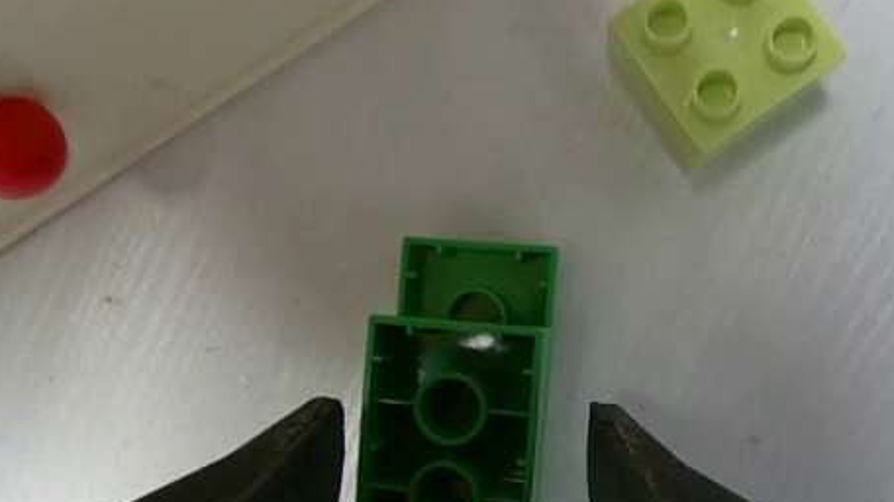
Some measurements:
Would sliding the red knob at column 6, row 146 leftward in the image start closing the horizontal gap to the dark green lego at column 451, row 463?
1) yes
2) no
2) no
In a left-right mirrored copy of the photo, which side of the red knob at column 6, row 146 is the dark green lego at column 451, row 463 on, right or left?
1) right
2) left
2) left
